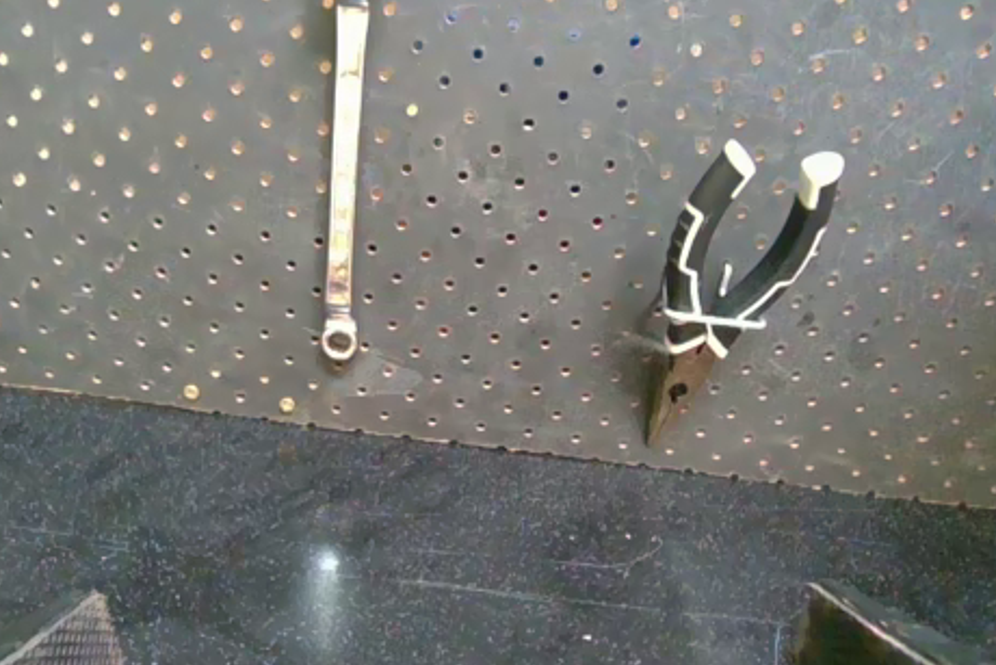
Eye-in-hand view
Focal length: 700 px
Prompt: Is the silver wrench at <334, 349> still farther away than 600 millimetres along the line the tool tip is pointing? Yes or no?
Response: No

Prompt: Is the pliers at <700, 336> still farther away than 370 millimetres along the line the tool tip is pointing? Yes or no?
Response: No

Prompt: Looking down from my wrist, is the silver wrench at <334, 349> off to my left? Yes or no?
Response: Yes

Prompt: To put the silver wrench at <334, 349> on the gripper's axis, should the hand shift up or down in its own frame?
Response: down

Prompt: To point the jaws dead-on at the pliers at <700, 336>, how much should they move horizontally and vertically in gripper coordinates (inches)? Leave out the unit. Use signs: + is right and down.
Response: [4.1, 2.1]

